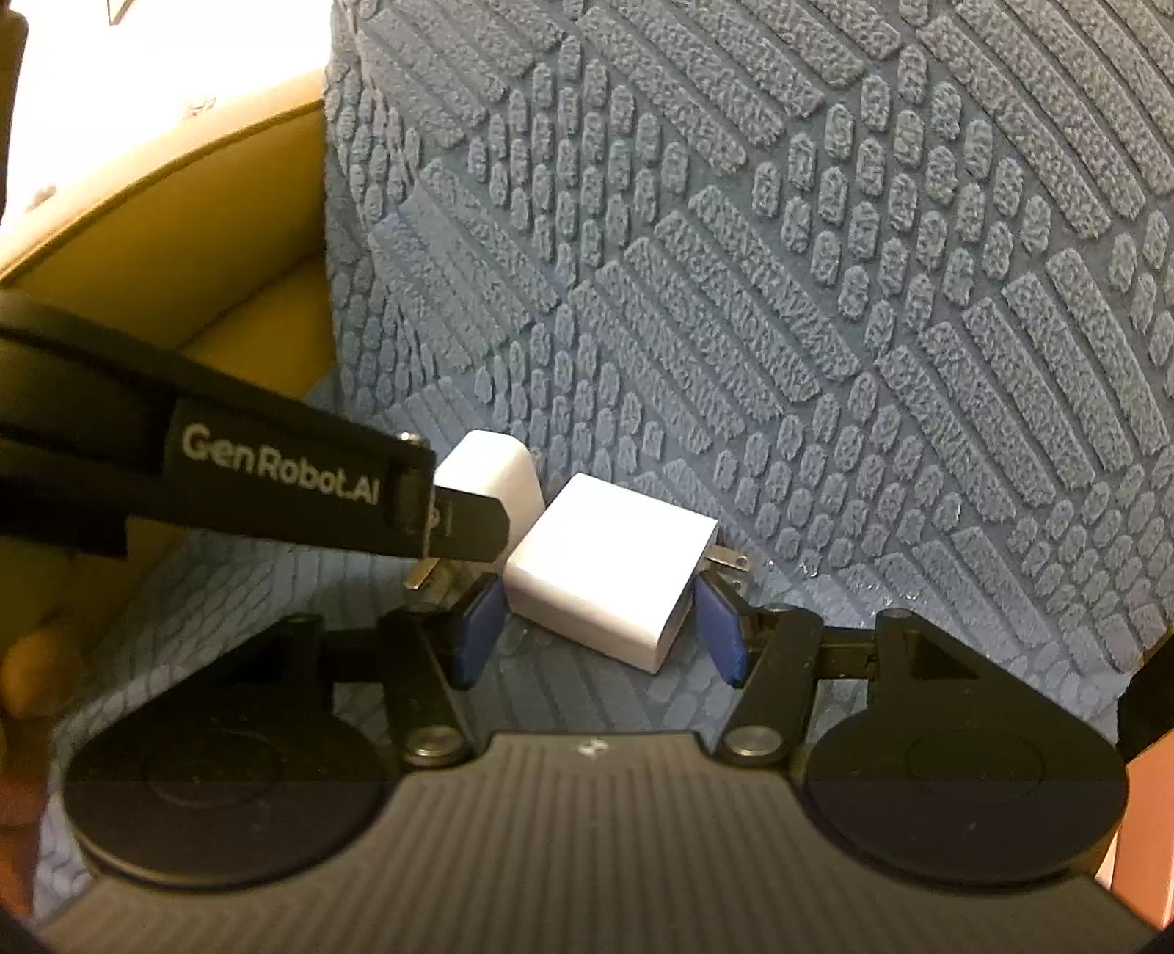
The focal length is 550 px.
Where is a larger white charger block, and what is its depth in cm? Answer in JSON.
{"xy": [605, 568], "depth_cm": 14.8}
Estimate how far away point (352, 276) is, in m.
0.19
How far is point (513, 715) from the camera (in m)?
0.14
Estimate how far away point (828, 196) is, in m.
0.10
